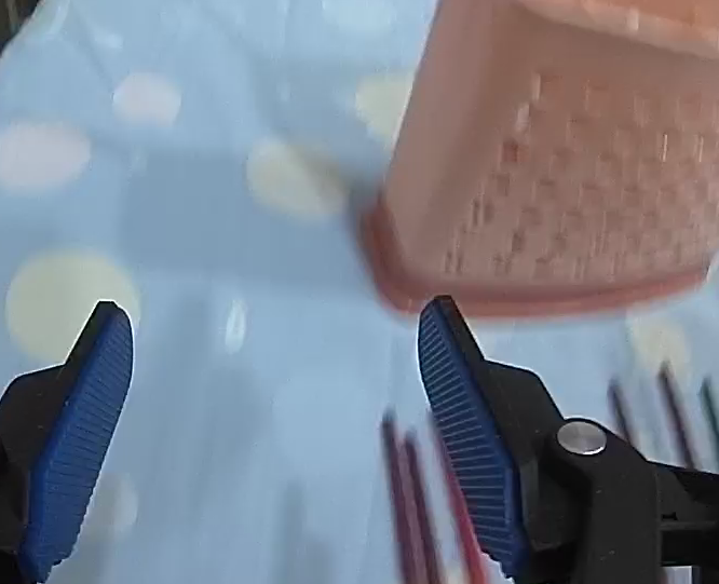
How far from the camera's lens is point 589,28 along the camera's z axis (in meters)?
0.163

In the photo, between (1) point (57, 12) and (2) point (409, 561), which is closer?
(2) point (409, 561)

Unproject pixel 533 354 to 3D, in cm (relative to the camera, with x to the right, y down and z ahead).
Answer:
(7.4, 2.9, 27.7)

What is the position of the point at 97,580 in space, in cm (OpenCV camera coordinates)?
(-7.9, 9.8, 19.1)

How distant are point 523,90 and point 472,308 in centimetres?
11.2

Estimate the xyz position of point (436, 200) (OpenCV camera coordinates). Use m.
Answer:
(0.027, -0.031, 0.228)

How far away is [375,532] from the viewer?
22.2cm

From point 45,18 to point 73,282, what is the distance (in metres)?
0.193

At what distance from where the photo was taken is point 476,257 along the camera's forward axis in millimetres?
249

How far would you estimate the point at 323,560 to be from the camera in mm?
213

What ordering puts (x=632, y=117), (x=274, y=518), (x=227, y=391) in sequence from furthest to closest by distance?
(x=227, y=391) → (x=274, y=518) → (x=632, y=117)

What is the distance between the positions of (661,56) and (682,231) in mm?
113

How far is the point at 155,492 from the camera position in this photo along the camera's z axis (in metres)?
0.213

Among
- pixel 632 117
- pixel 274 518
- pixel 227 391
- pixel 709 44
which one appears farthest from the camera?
pixel 227 391

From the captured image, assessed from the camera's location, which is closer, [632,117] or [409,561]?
[632,117]

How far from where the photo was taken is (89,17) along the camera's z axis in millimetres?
339

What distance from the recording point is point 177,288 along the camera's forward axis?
0.257 meters

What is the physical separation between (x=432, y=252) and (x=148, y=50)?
0.202m

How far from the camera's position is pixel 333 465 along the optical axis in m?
0.233

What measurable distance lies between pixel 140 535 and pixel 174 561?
1.4cm

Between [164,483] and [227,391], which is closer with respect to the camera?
[164,483]

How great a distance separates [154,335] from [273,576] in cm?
10.1

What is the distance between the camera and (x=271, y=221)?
0.284m
